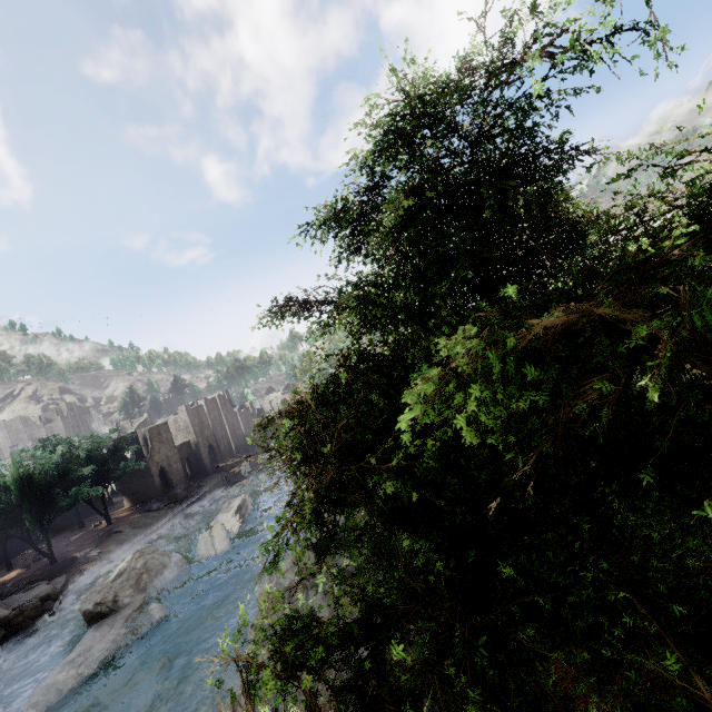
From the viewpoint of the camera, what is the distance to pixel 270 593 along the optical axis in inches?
659

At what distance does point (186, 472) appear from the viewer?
5803 centimetres

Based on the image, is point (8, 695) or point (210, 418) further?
point (210, 418)

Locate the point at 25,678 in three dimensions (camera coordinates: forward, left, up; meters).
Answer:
(21.72, 20.19, -19.65)

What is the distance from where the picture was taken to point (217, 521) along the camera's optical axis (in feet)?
123

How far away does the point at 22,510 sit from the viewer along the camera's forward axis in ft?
111

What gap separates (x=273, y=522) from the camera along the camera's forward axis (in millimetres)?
34750

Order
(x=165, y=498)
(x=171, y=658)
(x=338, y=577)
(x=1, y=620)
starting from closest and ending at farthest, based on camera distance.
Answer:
(x=338, y=577), (x=171, y=658), (x=1, y=620), (x=165, y=498)

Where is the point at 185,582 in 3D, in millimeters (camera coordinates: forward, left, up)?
(28797, 13814, -18313)

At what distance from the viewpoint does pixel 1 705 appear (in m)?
19.8

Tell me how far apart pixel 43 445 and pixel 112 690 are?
122 feet

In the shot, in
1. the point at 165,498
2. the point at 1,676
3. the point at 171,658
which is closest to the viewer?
the point at 171,658

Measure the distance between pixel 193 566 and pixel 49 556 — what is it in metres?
16.6

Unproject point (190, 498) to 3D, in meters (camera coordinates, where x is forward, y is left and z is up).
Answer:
(50.72, 23.54, -20.37)

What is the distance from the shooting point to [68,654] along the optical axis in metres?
21.1

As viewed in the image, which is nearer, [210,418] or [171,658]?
[171,658]

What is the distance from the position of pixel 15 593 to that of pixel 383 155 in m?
44.2

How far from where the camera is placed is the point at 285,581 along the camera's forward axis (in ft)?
55.3

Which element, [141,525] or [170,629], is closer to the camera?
[170,629]

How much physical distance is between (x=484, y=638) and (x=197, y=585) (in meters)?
30.4

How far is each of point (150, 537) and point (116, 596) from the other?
660 inches

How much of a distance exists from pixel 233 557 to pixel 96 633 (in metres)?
9.71

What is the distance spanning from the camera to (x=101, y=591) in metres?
25.1
